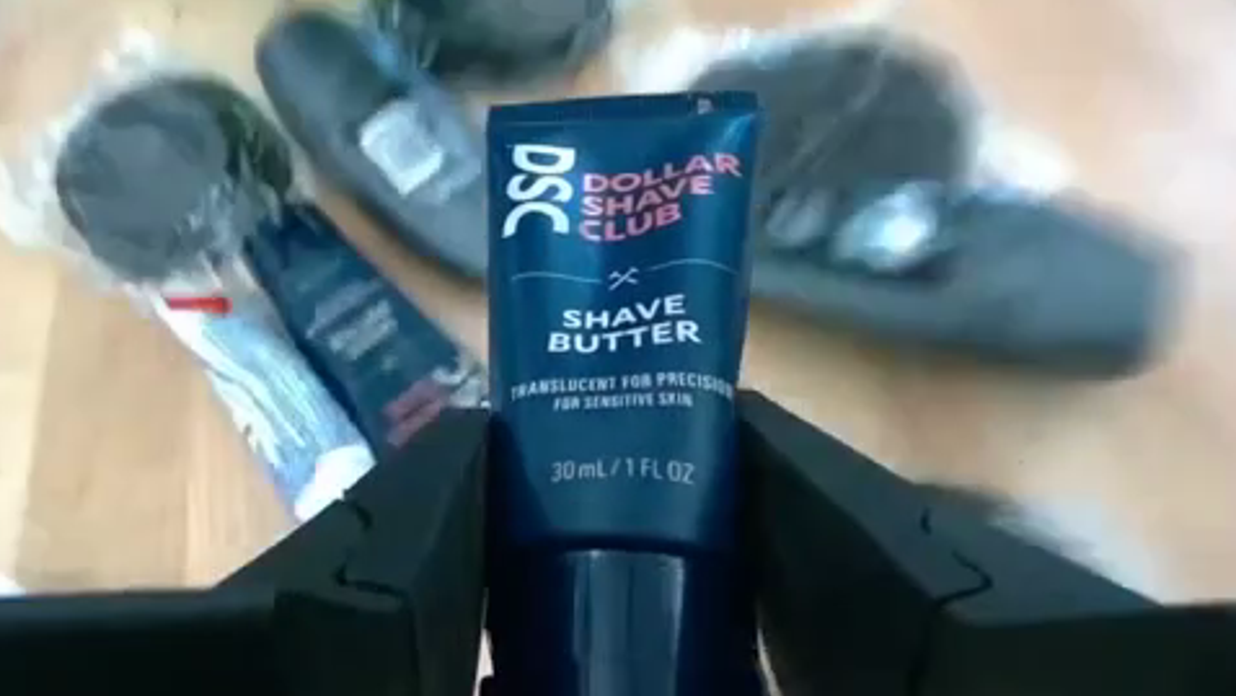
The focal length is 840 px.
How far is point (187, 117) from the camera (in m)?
0.312
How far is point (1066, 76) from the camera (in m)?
0.284
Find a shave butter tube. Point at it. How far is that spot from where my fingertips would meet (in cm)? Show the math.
Where the fingertips would meet: at (607, 423), depth ≈ 11.0 cm
Shave butter tube: at (621, 627), depth ≈ 8.2 cm
Ahead = object depth - fingertip depth = 8.2 - 11.0 = -2.8 cm
Right of the fingertips ≈ -0.1 cm
Down from the fingertips ≈ 1.5 cm
Straight-line distance = √(ahead² + right² + down²) = √((-2.8)² + (-0.1)² + 1.5²) = 3.2 cm
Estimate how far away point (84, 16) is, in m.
0.361
